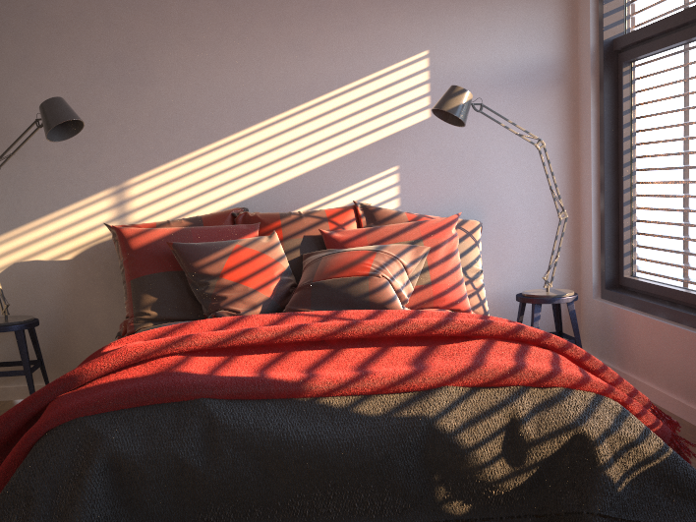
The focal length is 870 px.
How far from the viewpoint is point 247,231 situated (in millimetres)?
4569

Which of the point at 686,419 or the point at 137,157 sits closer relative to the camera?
the point at 686,419

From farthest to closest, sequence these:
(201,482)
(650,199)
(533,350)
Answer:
(650,199)
(533,350)
(201,482)

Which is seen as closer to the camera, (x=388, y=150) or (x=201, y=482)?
(x=201, y=482)

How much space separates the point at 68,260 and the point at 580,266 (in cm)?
297

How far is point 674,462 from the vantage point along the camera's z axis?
2786 mm

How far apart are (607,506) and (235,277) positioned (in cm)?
210

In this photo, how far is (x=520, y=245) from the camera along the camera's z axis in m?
5.14

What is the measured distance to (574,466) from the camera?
2.76 m

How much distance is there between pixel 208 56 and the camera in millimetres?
4873

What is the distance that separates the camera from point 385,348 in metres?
3.09

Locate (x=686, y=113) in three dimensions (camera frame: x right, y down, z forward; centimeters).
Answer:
(162, -70, 419)

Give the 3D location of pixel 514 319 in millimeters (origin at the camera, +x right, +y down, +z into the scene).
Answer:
(993, 346, 5175)

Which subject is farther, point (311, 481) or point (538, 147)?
point (538, 147)

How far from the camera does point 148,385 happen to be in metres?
2.80

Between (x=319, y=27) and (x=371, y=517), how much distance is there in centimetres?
304

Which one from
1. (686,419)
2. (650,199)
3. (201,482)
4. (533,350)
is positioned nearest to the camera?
(201,482)

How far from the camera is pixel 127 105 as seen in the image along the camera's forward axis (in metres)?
4.85

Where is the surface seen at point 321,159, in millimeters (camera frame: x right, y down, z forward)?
(-148, -576, 4985)

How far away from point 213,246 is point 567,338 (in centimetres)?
203

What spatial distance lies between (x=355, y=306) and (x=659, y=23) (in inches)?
80.8

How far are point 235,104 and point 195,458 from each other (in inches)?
106

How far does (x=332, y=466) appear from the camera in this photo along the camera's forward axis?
2709mm
